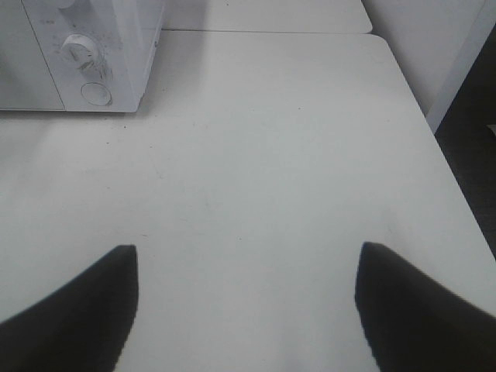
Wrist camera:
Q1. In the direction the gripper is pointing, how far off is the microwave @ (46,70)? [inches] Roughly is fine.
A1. About 15 in.

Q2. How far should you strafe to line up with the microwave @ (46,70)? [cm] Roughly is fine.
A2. Should be 23 cm left.

